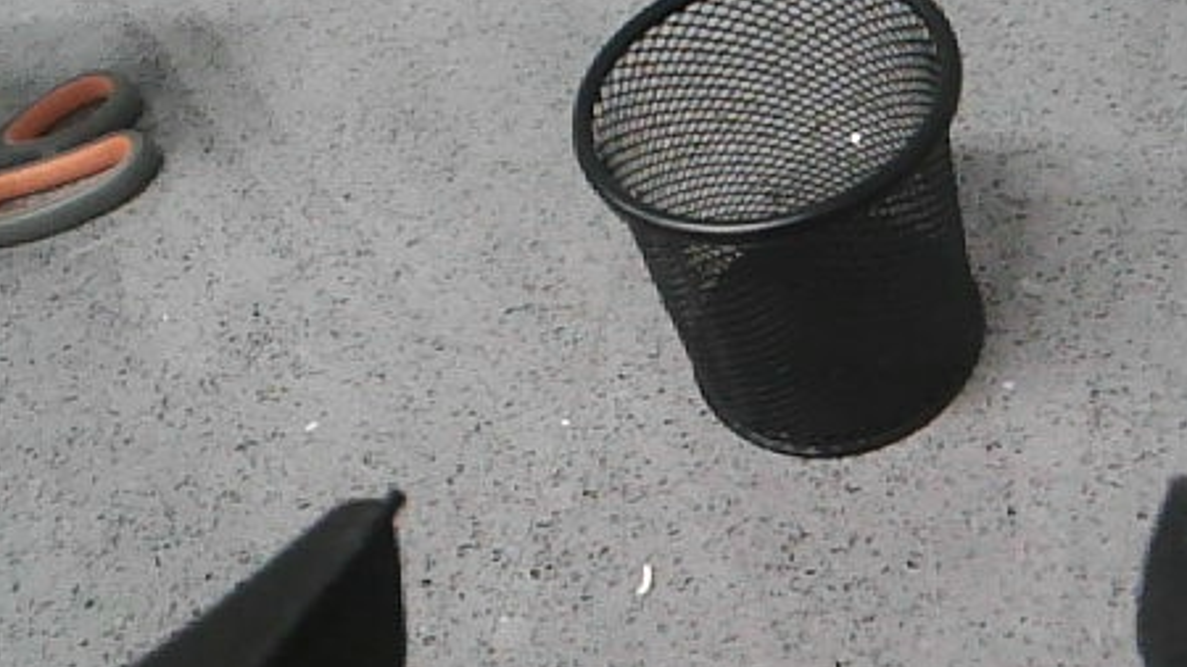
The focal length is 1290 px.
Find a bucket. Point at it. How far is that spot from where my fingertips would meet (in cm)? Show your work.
Where the fingertips would meet: at (791, 581), depth ≈ 11.7 cm
Bucket: at (800, 288), depth ≈ 28.3 cm
Ahead = object depth - fingertip depth = 28.3 - 11.7 = 16.6 cm
Right of the fingertips ≈ 0.3 cm
Down from the fingertips ≈ -1.9 cm
Distance = √(ahead² + right² + down²) = √(16.6² + 0.3² + (-1.9)²) = 16.7 cm
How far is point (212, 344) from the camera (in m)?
0.405
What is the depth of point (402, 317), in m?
0.397
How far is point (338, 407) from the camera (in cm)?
37.8
